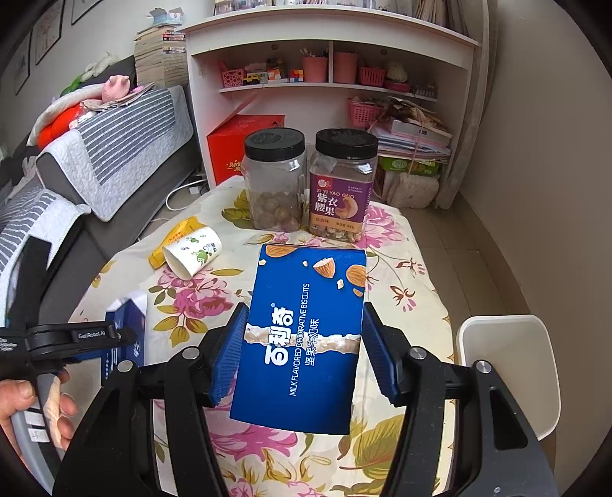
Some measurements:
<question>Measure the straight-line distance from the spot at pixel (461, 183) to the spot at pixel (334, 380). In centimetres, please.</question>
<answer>97.8 centimeters</answer>
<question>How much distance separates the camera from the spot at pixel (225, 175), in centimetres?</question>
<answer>91.3 centimeters</answer>
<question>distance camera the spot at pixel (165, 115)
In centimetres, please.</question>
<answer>73.6 centimeters</answer>
